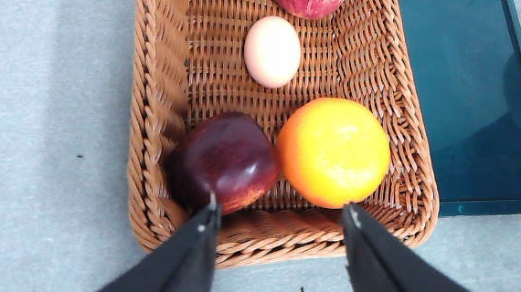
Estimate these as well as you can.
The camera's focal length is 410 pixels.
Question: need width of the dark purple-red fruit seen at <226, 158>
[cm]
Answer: 6.8cm.

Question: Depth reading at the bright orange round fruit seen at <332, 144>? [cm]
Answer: 26.6cm.

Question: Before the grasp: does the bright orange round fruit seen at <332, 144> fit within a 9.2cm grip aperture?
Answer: Yes.

